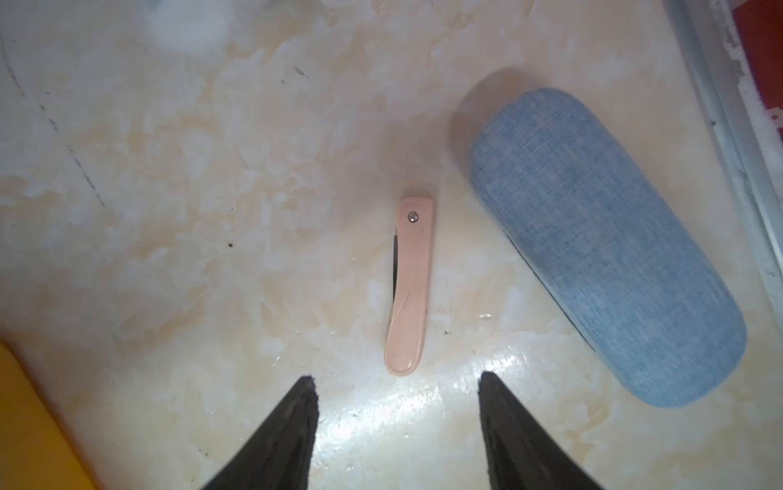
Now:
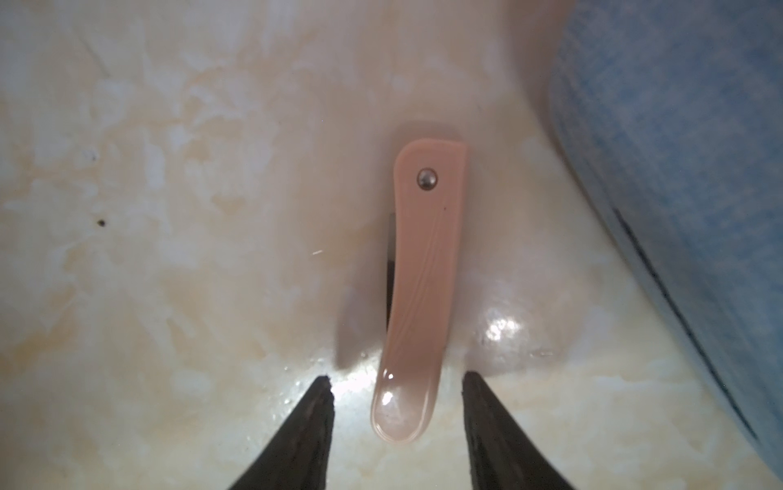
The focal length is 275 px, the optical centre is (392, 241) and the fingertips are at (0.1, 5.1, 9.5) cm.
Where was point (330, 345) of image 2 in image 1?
[360, 316]
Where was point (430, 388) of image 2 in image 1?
[420, 337]
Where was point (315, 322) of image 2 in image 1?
[351, 301]
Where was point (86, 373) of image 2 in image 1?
[203, 342]
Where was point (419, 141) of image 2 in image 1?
[408, 198]
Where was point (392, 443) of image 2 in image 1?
[398, 378]
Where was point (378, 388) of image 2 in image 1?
[389, 341]
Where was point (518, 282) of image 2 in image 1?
[467, 274]
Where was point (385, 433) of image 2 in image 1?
[393, 368]
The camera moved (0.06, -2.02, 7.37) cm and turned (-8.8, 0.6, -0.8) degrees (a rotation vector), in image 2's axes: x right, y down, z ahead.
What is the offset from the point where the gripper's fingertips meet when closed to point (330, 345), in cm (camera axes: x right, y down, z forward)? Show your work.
Same point in image 1: (360, 316)
Lens distortion: small
Without the rotation = (360, 316) rotated by (8.8, -0.6, 0.8) degrees = (357, 272)
Disparity in y = 272 - 345 = -73 px
Pixels from centre = 272 - 241 = 31 px
Depth = (focal length * move down - pixels from centre * move ahead) / disparity = (275 * (-2.02) - 31 * 7.37) / (-73) = (-555.5 - 228.47) / (-73) = -783.97 / (-73) = 10.7 cm
Right of the camera: about -2.4 cm
Down from the camera: about 3.8 cm
Offset = (right, down, depth) - fingertips = (-2.4, 3.8, 10.7) - (0.1, 5.1, 9.5) = (-2.5, -1.3, 1.2) cm
If I closed now, would that point be between the fingertips? no
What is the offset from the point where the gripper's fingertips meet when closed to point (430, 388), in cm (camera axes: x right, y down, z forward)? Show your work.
Same point in image 1: (420, 337)
Lens distortion: small
Without the rotation = (420, 337) rotated by (8.8, -0.6, 0.8) degrees = (415, 292)
Disparity in y = 292 - 388 = -96 px
Pixels from centre = 292 - 241 = 51 px
Depth = (focal length * move down - pixels from centre * move ahead) / disparity = (275 * (-2.02) - 51 * 7.37) / (-96) = (-555.5 - 375.87) / (-96) = -931.37 / (-96) = 9.7 cm
Right of the camera: about 1.4 cm
Down from the camera: about 4.8 cm
Offset = (right, down, depth) - fingertips = (1.4, 4.8, 9.7) - (0.1, 5.1, 9.5) = (1.3, -0.3, 0.2) cm
If I closed now, would that point be between the fingertips? yes
